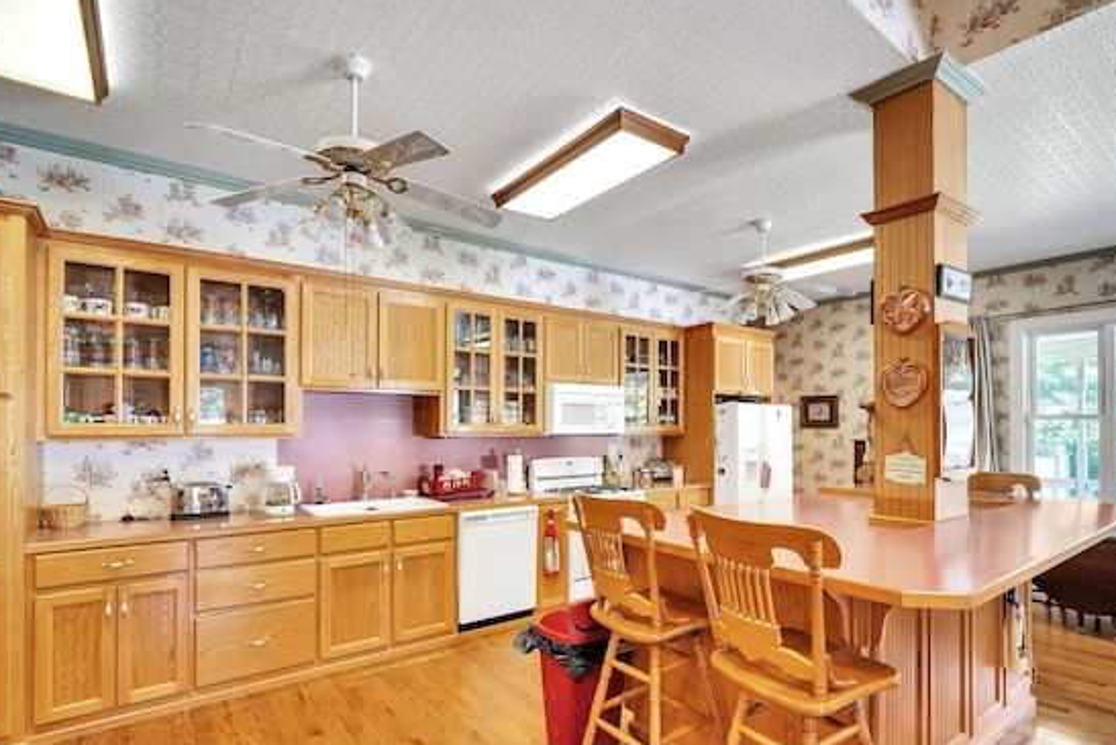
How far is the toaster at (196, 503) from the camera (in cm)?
313.5
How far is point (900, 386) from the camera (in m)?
2.367
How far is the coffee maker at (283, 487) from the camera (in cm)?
332.6
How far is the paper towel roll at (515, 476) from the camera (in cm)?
430.5
